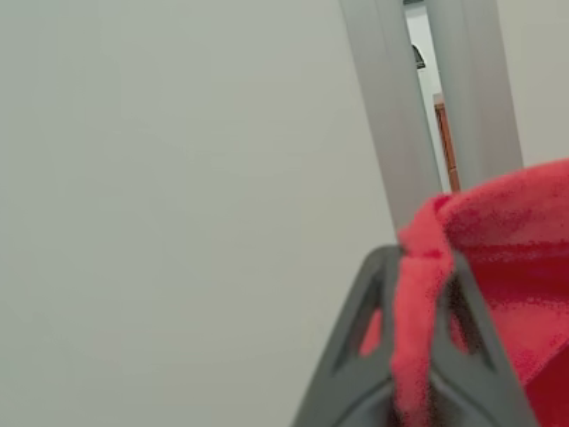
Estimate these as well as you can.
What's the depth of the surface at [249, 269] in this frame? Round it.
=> around 15 inches
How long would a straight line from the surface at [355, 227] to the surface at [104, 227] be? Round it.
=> around 5 inches
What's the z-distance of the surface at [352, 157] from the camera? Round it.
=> around 14 inches
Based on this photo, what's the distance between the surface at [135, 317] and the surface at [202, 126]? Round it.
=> around 4 inches
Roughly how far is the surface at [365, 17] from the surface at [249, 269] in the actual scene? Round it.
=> around 6 inches
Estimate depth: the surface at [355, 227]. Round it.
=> around 15 inches
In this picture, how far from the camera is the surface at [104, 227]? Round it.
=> around 15 inches
